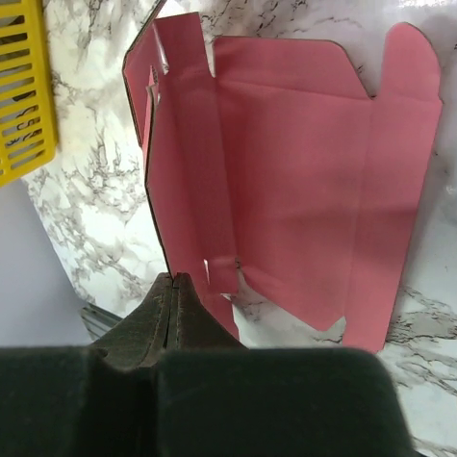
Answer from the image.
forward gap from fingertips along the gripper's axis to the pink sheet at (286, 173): 6.3 centimeters
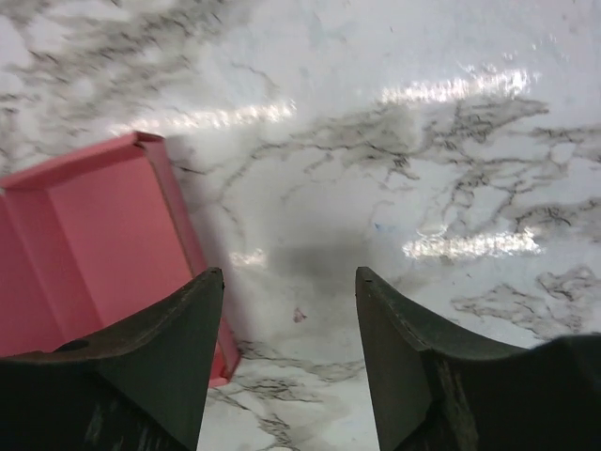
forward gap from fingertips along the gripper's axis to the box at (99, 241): 4.5 centimeters
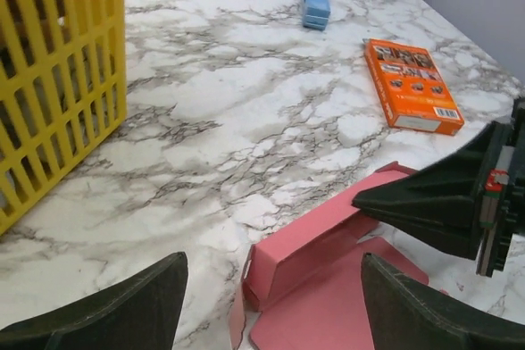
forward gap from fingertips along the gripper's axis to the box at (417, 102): 32.8 centimeters
